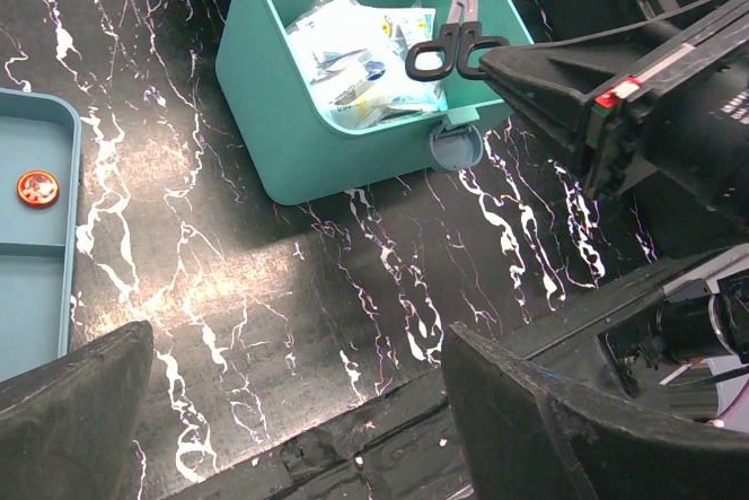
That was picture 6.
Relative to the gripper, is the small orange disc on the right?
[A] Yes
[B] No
[B]
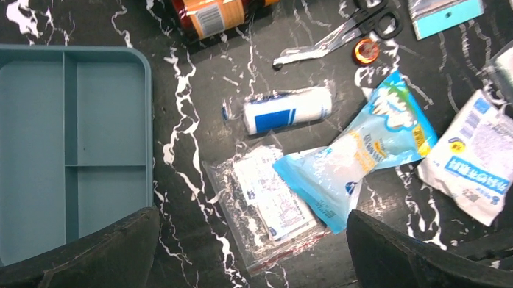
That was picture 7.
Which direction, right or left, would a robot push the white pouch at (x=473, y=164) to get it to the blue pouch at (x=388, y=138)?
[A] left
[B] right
[A]
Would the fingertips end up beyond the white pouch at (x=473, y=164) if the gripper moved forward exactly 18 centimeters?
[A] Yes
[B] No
[A]
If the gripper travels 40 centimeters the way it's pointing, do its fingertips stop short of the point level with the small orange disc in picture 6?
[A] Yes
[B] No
[B]
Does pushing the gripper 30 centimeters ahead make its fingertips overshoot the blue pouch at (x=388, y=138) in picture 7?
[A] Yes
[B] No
[A]
